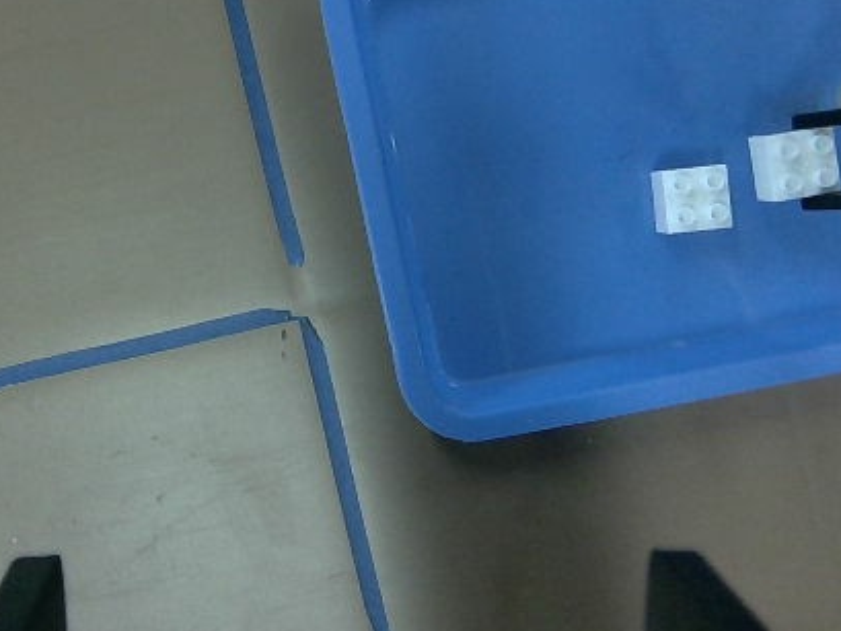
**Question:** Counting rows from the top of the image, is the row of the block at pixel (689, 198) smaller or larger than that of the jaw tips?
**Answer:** smaller

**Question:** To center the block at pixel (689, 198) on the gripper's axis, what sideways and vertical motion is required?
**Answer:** 7.5 inches to the right and 1.4 inches up

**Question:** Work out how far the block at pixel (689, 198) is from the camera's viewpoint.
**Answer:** 18.9 inches

